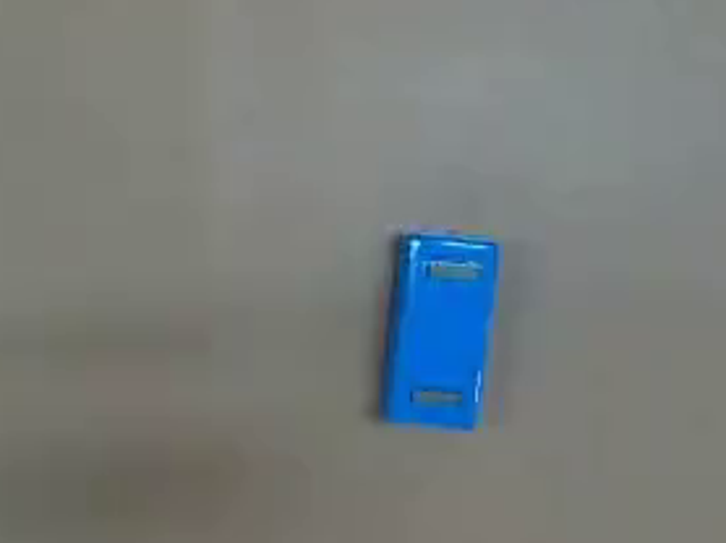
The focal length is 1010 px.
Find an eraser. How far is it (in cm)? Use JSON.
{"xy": [445, 330], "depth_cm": 56.7}
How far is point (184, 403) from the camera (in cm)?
60.8
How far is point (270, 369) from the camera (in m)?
0.605
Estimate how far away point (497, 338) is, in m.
0.602
